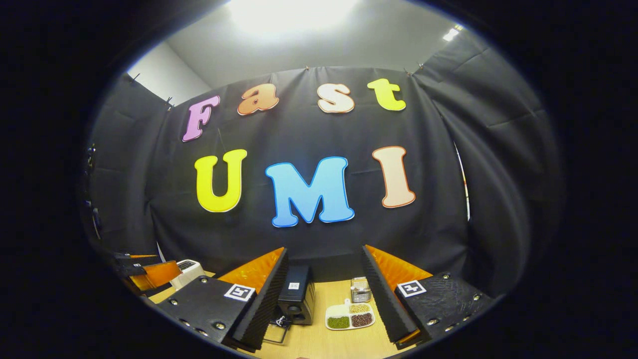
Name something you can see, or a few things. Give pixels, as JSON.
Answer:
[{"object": "divided tray", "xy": [350, 316]}]

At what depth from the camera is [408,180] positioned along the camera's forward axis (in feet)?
2.040

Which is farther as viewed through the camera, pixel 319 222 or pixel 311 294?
pixel 319 222

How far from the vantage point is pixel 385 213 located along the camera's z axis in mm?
613

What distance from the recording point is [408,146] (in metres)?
0.633

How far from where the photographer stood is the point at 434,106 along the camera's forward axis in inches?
24.01

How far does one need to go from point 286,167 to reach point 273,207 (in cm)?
19.0

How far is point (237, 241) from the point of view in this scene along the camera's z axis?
618 mm

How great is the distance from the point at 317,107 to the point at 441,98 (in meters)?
0.679

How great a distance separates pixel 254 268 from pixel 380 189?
60.6cm

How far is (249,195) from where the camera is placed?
0.634m

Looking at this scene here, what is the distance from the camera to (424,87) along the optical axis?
61.7cm

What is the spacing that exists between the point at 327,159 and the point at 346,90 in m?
0.437

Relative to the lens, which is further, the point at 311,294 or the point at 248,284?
the point at 311,294

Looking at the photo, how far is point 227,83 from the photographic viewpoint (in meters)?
0.824

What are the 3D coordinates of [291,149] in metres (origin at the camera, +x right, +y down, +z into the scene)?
(-0.120, -0.157, 0.646)

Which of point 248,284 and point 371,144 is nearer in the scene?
point 248,284

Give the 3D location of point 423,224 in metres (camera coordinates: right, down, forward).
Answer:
(0.475, 0.213, 0.598)
